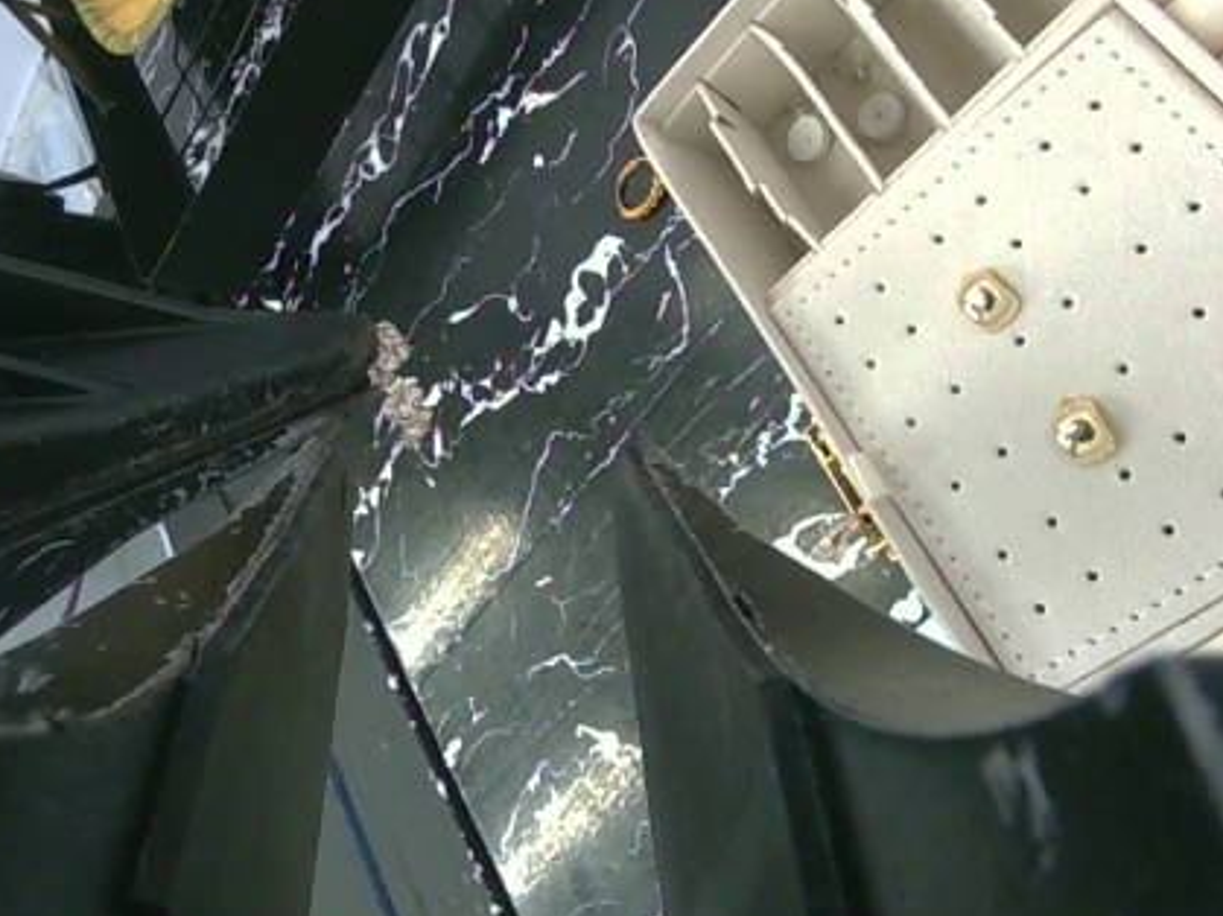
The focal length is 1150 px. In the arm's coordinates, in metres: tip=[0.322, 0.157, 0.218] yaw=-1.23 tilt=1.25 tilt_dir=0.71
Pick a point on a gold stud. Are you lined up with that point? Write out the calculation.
Gold stud: pixel (1084, 433)
Going straight down, the gripper lands at: (947, 497)
Error right in the picture ~ 0.029 m
Error up in the picture ~ 0.011 m
Picture right, in the arm's axes = (cos(yaw), sin(yaw)) = (cos(-1.23), sin(-1.23)) = (0.334, -0.942)
Picture up, in the arm's axes = (-sin(yaw), cos(yaw)) = (0.942, 0.334)
Move = error right * picture right + error up * picture up = 0.029 * (0.334, -0.942) + 0.011 * (0.942, 0.334) = (0.020, -0.024) m
Goal = tip + move = (0.322, 0.157) + (0.020, -0.024) = (0.342, 0.133) m
Distance to move = sqrt(0.020**2 + (-0.024)**2) = 0.031 m
Lined up (within 0.02 m)? 0.031 >= 0.02, so no
